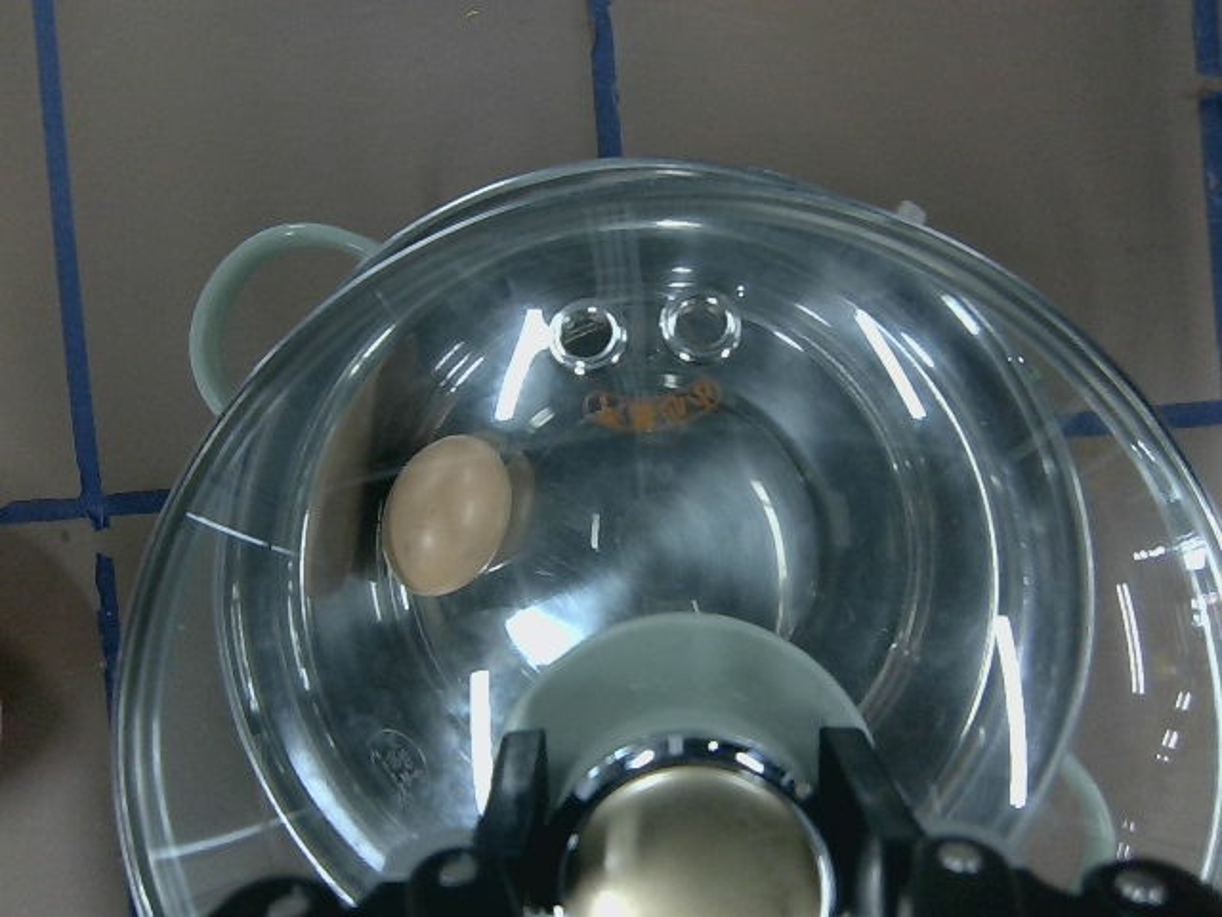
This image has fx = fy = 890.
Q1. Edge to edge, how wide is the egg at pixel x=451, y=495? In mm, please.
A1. 36 mm.

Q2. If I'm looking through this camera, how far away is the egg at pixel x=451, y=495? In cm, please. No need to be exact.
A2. 26 cm.

